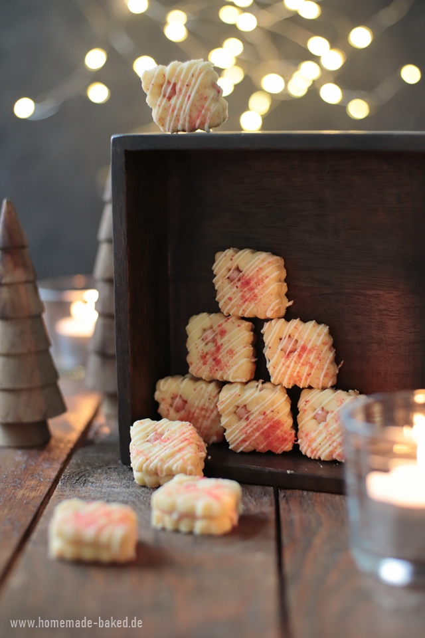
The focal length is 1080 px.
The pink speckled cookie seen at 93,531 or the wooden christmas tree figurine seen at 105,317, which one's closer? The pink speckled cookie.
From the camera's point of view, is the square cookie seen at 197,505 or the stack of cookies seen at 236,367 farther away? The stack of cookies.
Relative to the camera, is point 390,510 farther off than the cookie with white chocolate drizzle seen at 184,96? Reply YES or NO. NO.
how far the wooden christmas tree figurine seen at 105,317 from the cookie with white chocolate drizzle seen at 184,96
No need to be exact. Around 165 millimetres.
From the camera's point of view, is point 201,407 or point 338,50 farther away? Point 338,50.
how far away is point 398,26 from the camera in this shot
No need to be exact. Around 953 millimetres.
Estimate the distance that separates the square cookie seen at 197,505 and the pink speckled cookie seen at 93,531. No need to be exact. Around 50 millimetres.
